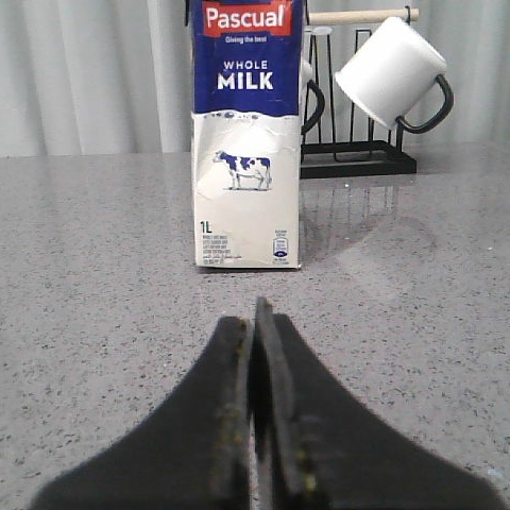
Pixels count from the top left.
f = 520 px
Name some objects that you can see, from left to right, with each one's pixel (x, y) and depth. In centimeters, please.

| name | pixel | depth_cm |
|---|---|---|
| blue white milk carton | [247, 135] | 34.1 |
| black dish rack | [355, 152] | 70.8 |
| white mug | [395, 66] | 53.8 |

